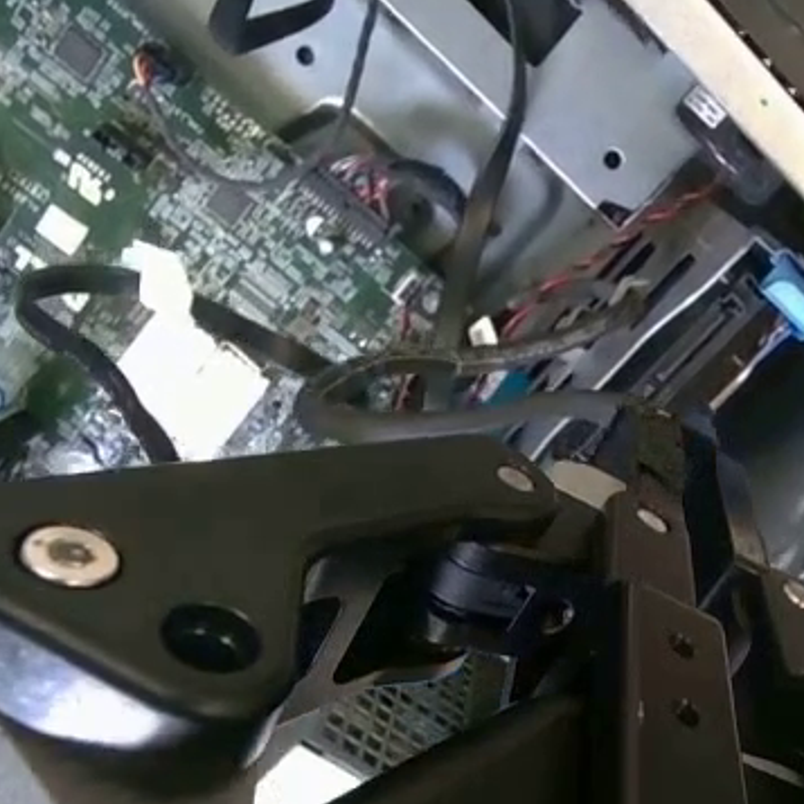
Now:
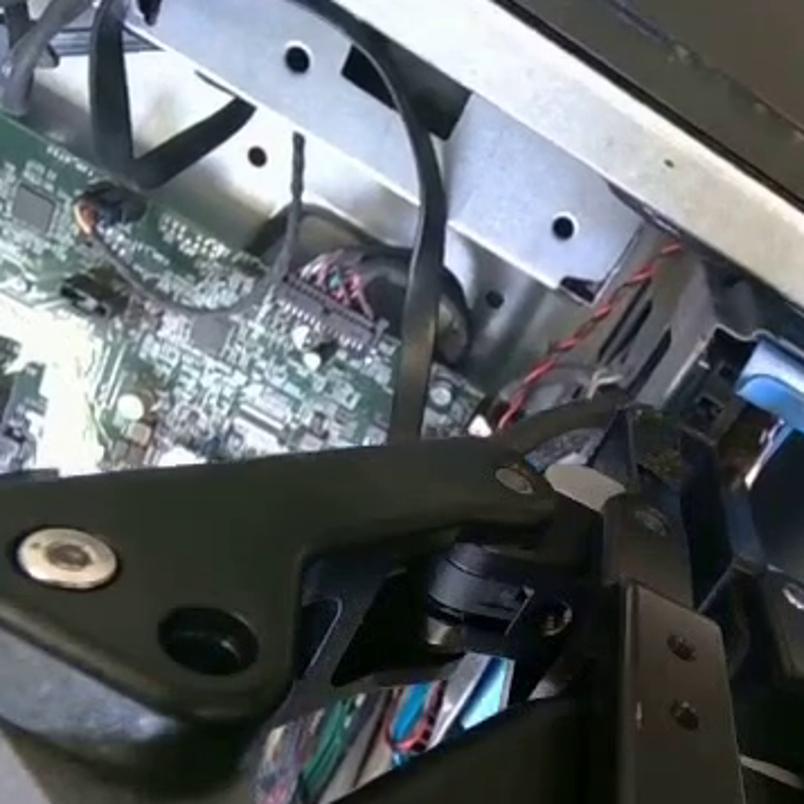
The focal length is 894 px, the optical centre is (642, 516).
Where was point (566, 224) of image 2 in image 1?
[615, 157]
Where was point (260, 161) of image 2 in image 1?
[307, 59]
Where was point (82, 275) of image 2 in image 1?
[112, 125]
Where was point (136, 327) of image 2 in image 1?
[153, 185]
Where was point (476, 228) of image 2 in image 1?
[541, 146]
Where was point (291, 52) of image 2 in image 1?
out of view
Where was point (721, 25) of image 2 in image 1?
out of view
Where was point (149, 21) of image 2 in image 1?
out of view
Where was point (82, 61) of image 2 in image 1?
out of view
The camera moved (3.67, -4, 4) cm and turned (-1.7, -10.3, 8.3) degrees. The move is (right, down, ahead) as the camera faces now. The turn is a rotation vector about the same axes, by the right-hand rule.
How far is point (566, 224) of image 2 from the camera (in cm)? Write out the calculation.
Same point in image 1: (615, 157)
Lens distortion: small
With the camera's turn undone = (615, 157) rotated by (1.7, 10.3, -8.3) degrees = (722, 120)
Parallax in x = 722 - 566 = 156 px
Pixels from centre = 722 - 642 = 80 px
Depth = (focal length * move right - pixels from centre * move ahead) / parallax = (894 * 3.67 - 80 * 4) / 156 = (3280.98 - 320) / 156 = 2960.98 / 156 = 19.0 cm
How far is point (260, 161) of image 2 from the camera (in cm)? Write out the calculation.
Same point in image 1: (307, 59)
Lens distortion: small
With the camera's turn undone = (307, 59) rotated by (1.7, 10.3, -8.3) degrees = (416, 91)
Parallax in x = 416 - 260 = 156 px
Pixels from centre = 416 - 642 = -226 px
Depth = (focal length * move right - pixels from centre * move ahead) / parallax = (894 * 3.67 - (-226) * 4) / 156 = (3280.98 - (-904)) / 156 = 4184.98 / 156 = 26.8 cm
